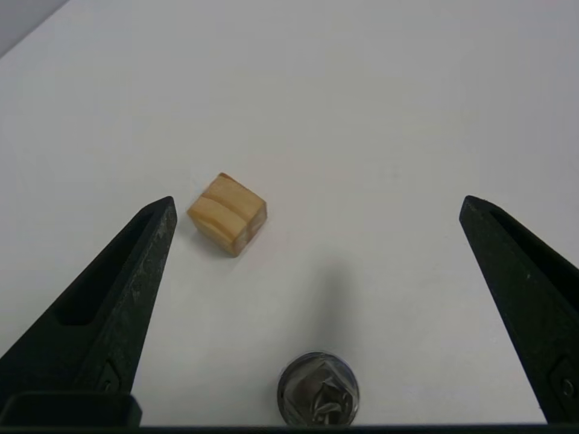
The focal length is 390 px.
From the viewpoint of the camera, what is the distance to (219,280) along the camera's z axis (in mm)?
186

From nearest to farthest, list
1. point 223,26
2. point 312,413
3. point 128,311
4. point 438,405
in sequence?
point 128,311
point 312,413
point 438,405
point 223,26

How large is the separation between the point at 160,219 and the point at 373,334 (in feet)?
0.379

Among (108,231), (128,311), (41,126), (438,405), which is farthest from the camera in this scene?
(41,126)

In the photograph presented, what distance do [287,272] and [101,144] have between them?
12.5 cm

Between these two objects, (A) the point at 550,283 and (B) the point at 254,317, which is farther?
(B) the point at 254,317

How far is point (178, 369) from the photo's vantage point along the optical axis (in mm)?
173

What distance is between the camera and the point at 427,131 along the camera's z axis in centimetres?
21.5

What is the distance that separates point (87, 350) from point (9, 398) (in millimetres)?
12

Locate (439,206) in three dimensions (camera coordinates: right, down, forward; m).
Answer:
(0.077, -0.005, 0.200)

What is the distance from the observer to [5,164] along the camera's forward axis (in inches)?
8.15

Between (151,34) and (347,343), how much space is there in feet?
0.695

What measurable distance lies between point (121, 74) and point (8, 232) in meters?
0.107

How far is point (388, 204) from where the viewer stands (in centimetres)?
20.0

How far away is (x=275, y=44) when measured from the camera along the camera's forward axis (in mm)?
235

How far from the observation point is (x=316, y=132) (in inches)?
8.43

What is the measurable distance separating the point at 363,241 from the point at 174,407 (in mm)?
115

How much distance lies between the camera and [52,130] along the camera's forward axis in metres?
0.214

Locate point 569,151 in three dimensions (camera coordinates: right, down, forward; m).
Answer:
(0.153, -0.036, 0.211)

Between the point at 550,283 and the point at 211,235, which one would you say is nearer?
the point at 550,283

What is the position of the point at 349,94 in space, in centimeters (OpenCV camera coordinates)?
(3.4, -7.0, 22.3)

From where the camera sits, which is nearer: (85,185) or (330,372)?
(330,372)

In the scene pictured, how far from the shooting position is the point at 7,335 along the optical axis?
0.581ft
